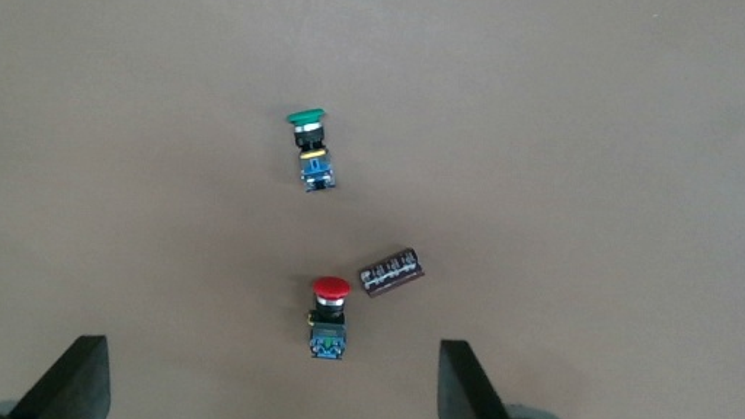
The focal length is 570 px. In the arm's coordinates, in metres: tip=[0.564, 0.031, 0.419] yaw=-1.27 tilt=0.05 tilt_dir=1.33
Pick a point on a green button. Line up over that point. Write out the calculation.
Green button: pixel (310, 149)
Spot straight below the gripper: (319, 174)
Gap right in the picture ≈ -0.008 m
Gap up in the picture ≈ 0.025 m
Picture right, in the arm's axes = (cos(yaw), sin(yaw)) = (cos(-1.27), sin(-1.27)) = (0.296, -0.955)
Picture up, in the arm's axes = (-sin(yaw), cos(yaw)) = (0.955, 0.296)
Move = gap right × picture right + gap up × picture up = -0.008 × (0.296, -0.955) + 0.025 × (0.955, 0.296) = (0.022, 0.015) m
Target = tip + move = (0.564, 0.031) + (0.022, 0.015) = (0.586, 0.046) m
Length of the move = √(0.022² + 0.015²) = 0.027 m
Already lined up (within 0.02 m)? 0.027 ≥ 0.02, so no
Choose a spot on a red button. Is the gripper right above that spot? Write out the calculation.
Red button: pixel (328, 313)
Spot straight below the gripper: (319, 174)
Gap right in the picture ≈ 0.007 m
Gap up in the picture ≈ -0.143 m
Picture right, in the arm's axes = (cos(yaw), sin(yaw)) = (cos(-1.27), sin(-1.27)) = (0.296, -0.955)
Picture up, in the arm's axes = (-sin(yaw), cos(yaw)) = (0.955, 0.296)
Move = gap right × picture right + gap up × picture up = 0.007 × (0.296, -0.955) + (-0.143) × (0.955, 0.296) = (-0.134, -0.049) m
Target = tip + move = (0.564, 0.031) + (-0.134, -0.049) = (0.430, -0.018) m
Length of the move = √((-0.134)² + (-0.049)²) = 0.143 m
Lined up (within 0.02 m)? 0.143 ≥ 0.02, so no
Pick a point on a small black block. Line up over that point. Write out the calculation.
Small black block: pixel (393, 269)
Spot straight below the gripper: (319, 174)
Gap right in the picture ≈ 0.073 m
Gap up in the picture ≈ -0.099 m
Picture right, in the arm's axes = (cos(yaw), sin(yaw)) = (cos(-1.27), sin(-1.27)) = (0.296, -0.955)
Picture up, in the arm's axes = (-sin(yaw), cos(yaw)) = (0.955, 0.296)
Move = gap right × picture right + gap up × picture up = 0.073 × (0.296, -0.955) + (-0.099) × (0.955, 0.296) = (-0.073, -0.099) m
Target = tip + move = (0.564, 0.031) + (-0.073, -0.099) = (0.491, -0.068) m
Length of the move = √((-0.073)² + (-0.099)²) = 0.123 m
Already lined up (within 0.02 m)? 0.123 ≥ 0.02, so no
